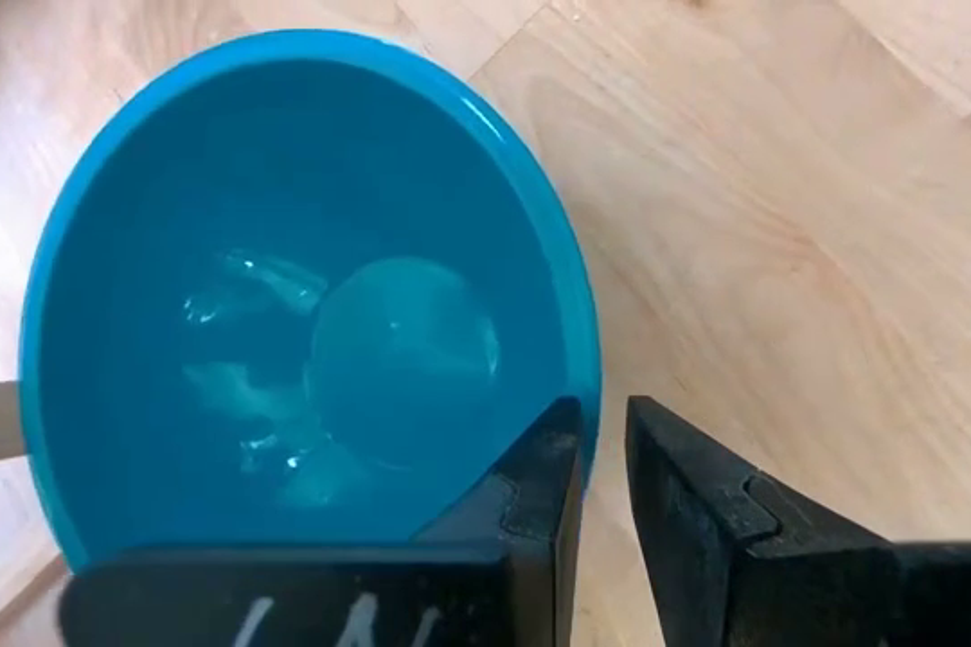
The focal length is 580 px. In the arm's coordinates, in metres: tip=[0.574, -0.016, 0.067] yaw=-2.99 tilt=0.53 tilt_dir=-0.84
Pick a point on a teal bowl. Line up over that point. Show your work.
Teal bowl: at (301, 288)
Where the gripper would land: (655, 414)
Gap right in the image ≈ -0.105 m
Gap up in the image ≈ 0.037 m
Image right, in the arm's axes = (cos(yaw), sin(yaw)) = (cos(-2.99), sin(-2.99)) = (-0.989, -0.151)
Image up, in the arm's axes = (-sin(yaw), cos(yaw)) = (0.151, -0.989)
Move = gap right × image right + gap up × image up = -0.105 × (-0.989, -0.151) + 0.037 × (0.151, -0.989) = (0.109, -0.021) m
New position = tip + move = (0.574, -0.016) + (0.109, -0.021) = (0.683, -0.037) m
Length of the move = √(0.109² + (-0.021)²) = 0.111 m
Lined up before the move (within 0.02 m)? 0.111 ≥ 0.02, so no
